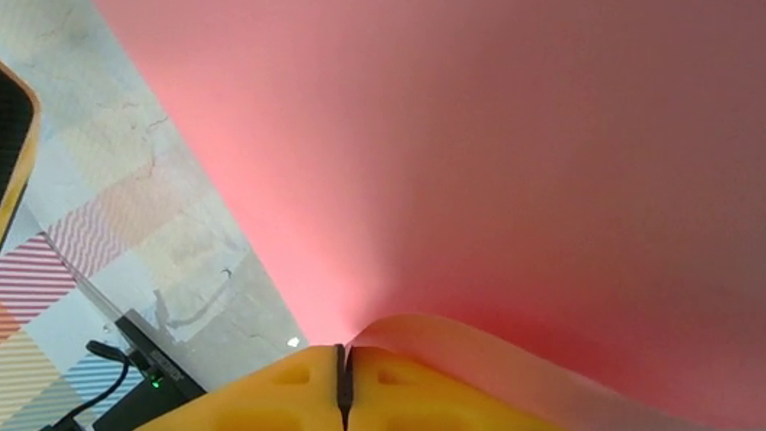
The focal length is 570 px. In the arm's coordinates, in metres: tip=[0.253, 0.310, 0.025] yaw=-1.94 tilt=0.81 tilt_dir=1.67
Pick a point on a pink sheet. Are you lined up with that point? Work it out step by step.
Pink sheet: at (478, 60)
Spot straight below the gripper: (388, 333)
Gap right in the image: about 0.005 m
Gap up in the image: about 0.057 m
Image right, in the arm's axes = (cos(yaw), sin(yaw)) = (cos(-1.94), sin(-1.94)) = (-0.361, -0.933)
Image up, in the arm's axes = (-sin(yaw), cos(yaw)) = (0.933, -0.361)
Move = gap right * image right + gap up * image up = 0.005 * (-0.361, -0.933) + 0.057 * (0.933, -0.361) = (0.051, -0.025) m
New position = tip + move = (0.253, 0.310) + (0.051, -0.025) = (0.304, 0.285) m
Length of the move = sqrt(0.051^2 + (-0.025)^2) = 0.057 m
Lined up (within 0.02 m)? 0.057 >= 0.02, so no
